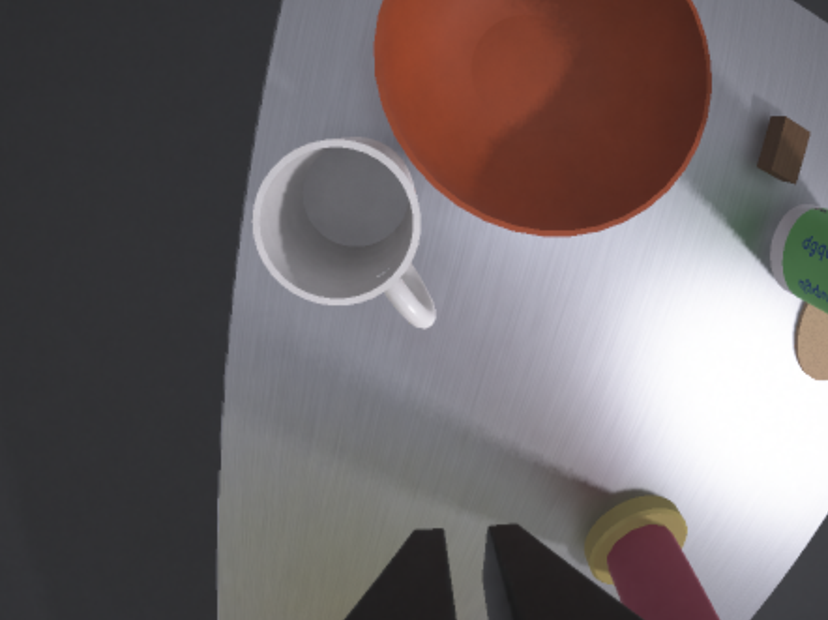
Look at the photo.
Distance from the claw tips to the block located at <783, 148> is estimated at 0.329m.
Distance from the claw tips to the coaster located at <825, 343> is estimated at 0.400m.
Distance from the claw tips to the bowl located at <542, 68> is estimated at 0.264m.
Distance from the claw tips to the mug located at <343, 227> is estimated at 0.230m.
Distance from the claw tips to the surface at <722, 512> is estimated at 0.415m.
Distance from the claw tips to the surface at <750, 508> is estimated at 0.440m.
